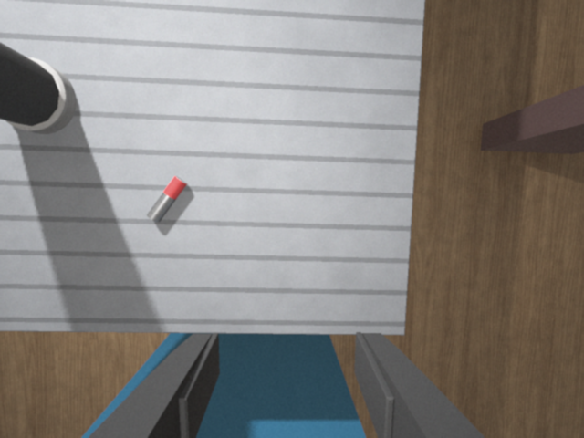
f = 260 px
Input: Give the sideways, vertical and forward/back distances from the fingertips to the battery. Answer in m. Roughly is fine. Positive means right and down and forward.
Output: -0.16, -0.05, +0.25
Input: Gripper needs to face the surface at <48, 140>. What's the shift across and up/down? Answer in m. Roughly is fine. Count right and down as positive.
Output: -0.32, -0.13
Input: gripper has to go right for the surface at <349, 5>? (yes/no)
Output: yes
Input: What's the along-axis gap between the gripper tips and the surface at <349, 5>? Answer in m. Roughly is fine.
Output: 0.28
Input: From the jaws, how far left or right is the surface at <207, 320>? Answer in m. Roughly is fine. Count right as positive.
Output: -0.12
